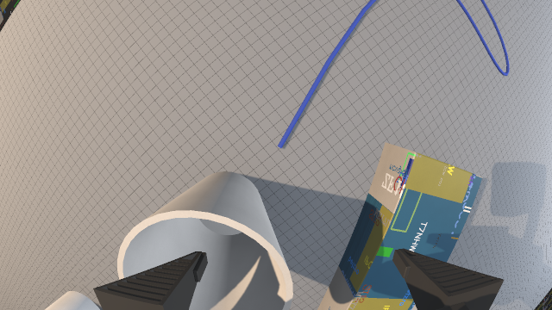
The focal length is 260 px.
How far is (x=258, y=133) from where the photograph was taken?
197mm

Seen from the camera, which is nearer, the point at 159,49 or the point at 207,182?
the point at 207,182

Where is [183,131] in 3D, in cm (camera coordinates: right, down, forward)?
(-7.1, -1.8, 19.3)

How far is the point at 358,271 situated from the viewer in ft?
0.608

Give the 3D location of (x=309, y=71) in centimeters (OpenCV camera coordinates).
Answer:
(2.5, -6.4, 19.0)

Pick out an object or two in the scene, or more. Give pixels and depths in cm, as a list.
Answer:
- box (397,219): 16.6 cm
- cup (226,247): 19.0 cm

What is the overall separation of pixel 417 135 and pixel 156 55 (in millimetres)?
226

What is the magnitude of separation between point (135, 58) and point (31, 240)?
25.3 cm

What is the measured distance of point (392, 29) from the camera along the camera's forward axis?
0.613 ft

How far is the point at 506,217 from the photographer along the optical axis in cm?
23.4

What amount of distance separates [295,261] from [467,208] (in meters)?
0.156

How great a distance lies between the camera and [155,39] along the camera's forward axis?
17.7 centimetres

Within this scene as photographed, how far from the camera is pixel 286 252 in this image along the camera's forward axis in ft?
0.713

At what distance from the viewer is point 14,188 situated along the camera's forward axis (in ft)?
0.620

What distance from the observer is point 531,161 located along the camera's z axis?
0.223 meters

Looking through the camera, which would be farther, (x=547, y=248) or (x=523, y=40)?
(x=547, y=248)

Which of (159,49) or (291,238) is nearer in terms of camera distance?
(159,49)

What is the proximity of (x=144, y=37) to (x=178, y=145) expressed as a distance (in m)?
0.093
